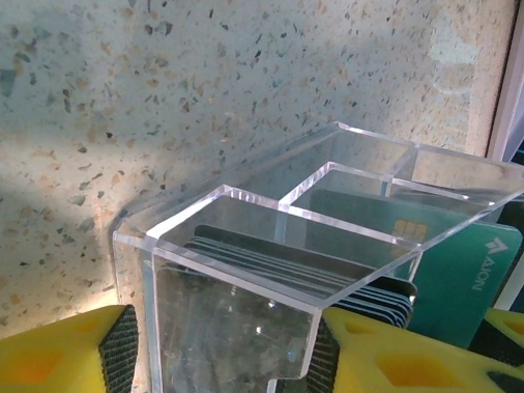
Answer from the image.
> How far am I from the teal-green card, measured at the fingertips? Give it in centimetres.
approx. 7.1 cm
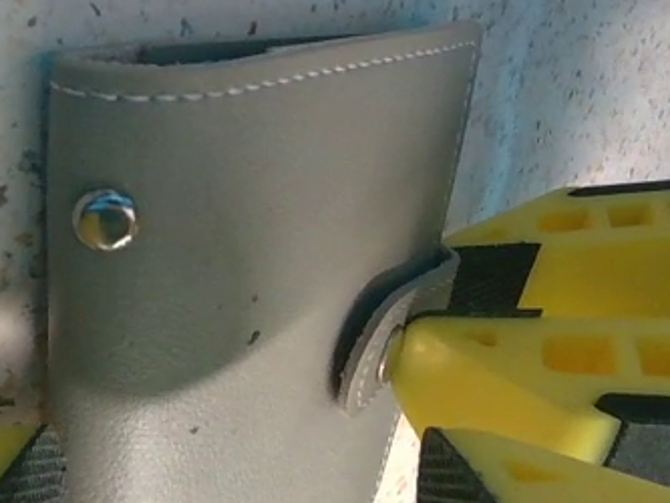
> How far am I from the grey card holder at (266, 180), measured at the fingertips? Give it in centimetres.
approx. 3.4 cm
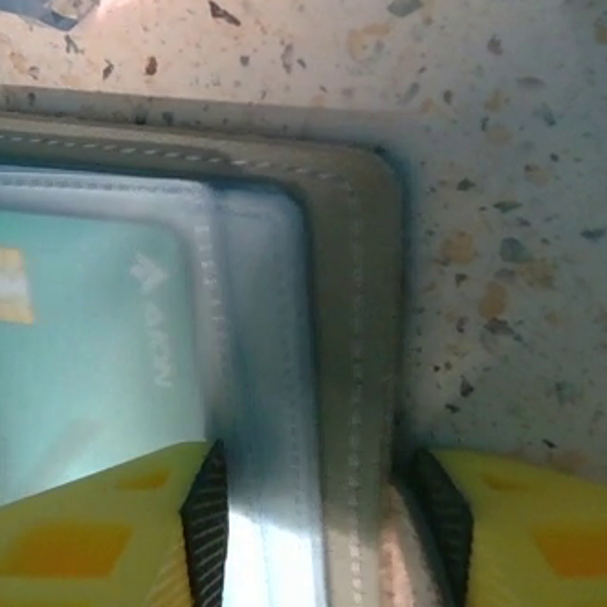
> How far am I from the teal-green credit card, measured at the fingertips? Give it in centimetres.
approx. 4.3 cm
